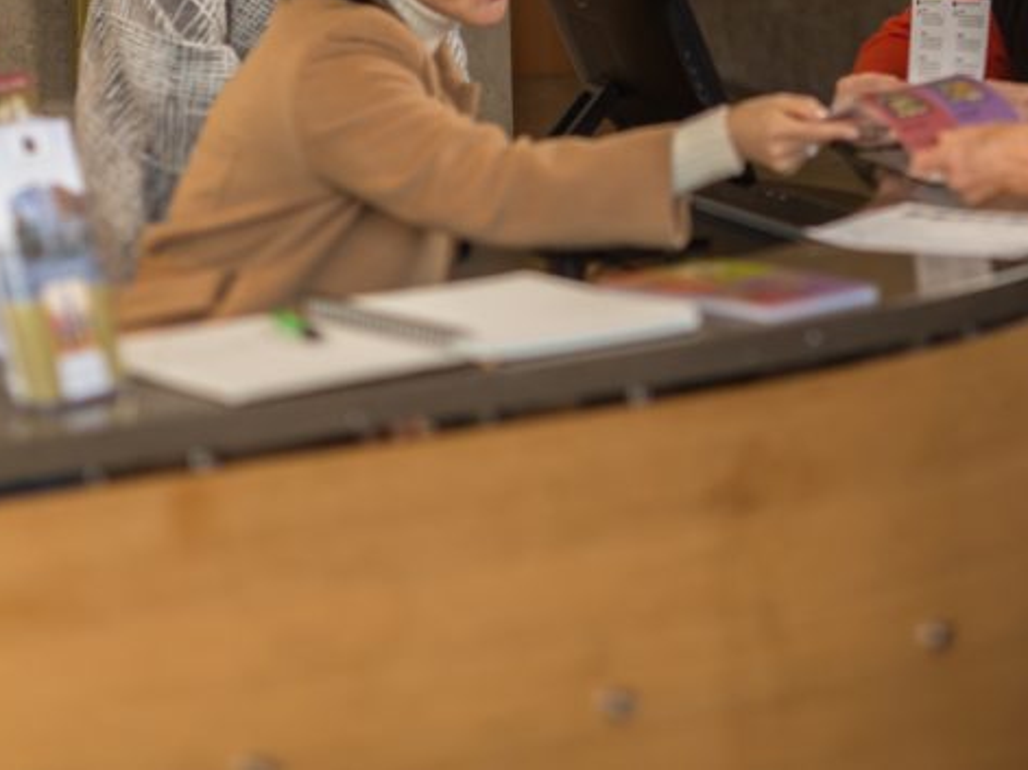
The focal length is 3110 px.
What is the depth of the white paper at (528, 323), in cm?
337.5
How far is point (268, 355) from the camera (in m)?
3.23
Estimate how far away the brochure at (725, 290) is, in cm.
349.6
